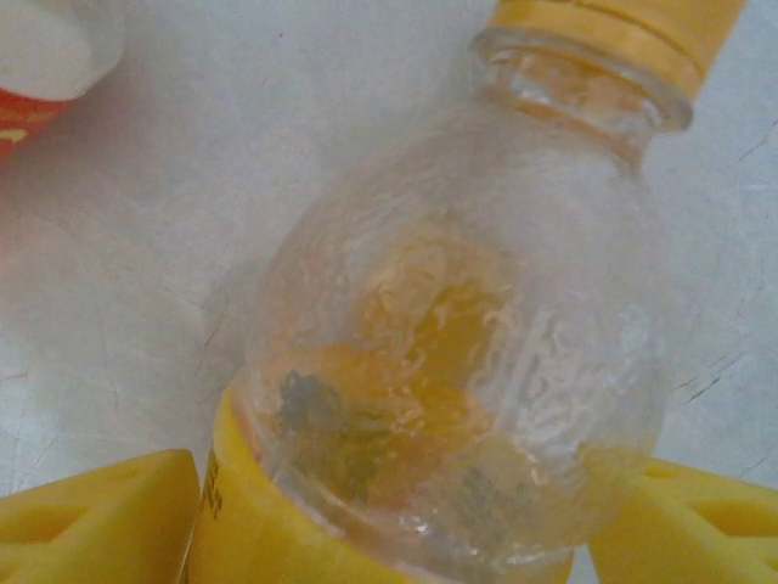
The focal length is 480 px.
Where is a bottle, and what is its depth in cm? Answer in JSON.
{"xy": [446, 396], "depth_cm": 6.3}
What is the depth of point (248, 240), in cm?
10.7
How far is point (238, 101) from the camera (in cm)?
10.0
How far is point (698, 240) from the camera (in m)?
0.107
